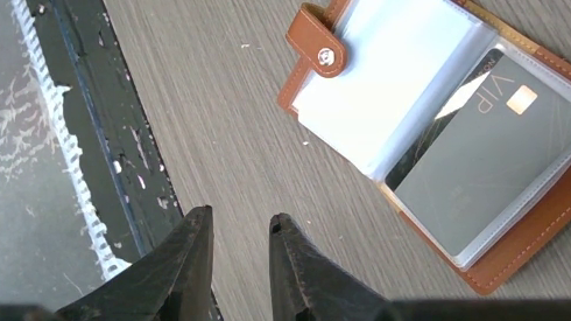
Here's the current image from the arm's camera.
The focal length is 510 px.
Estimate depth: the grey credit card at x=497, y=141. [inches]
8.9

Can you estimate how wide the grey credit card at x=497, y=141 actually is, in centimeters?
5.7

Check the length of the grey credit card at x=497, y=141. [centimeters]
8.5

